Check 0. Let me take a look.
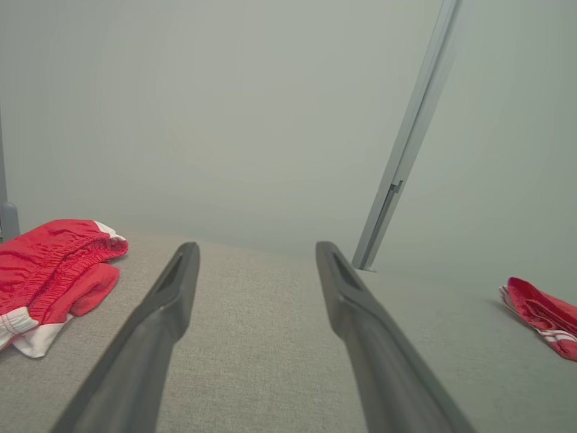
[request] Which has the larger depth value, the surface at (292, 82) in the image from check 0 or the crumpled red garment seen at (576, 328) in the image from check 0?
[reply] surface at (292, 82) in the image from check 0
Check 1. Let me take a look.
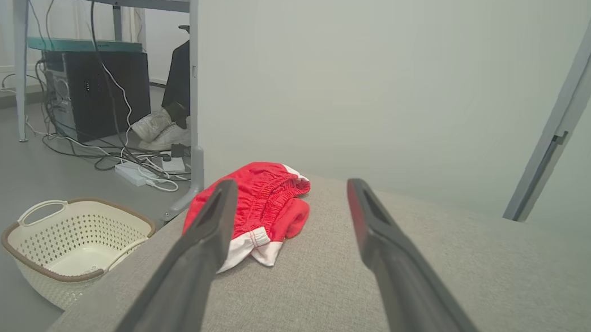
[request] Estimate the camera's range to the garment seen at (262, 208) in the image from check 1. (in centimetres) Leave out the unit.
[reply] 37.1
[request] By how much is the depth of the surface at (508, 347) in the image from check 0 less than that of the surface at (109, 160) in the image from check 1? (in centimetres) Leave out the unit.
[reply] 99.9
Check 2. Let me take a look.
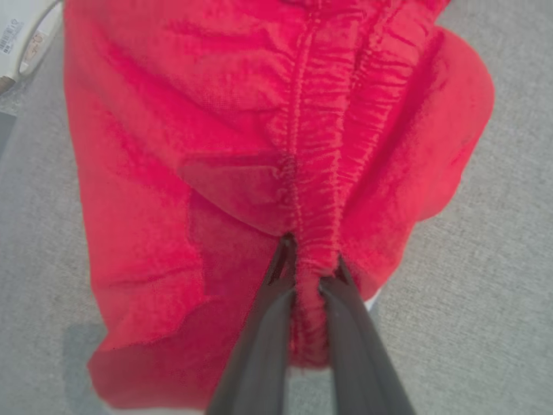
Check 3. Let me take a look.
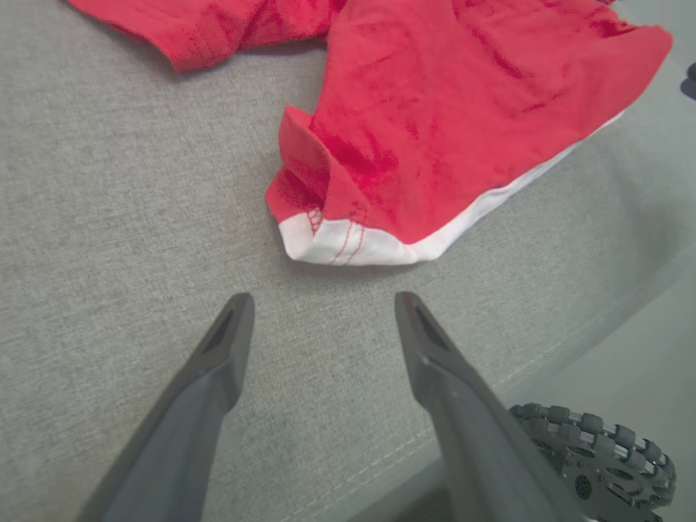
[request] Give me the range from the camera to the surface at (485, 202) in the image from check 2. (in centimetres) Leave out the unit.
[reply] 13.0
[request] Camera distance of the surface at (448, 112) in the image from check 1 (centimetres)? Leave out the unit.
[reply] 71.1
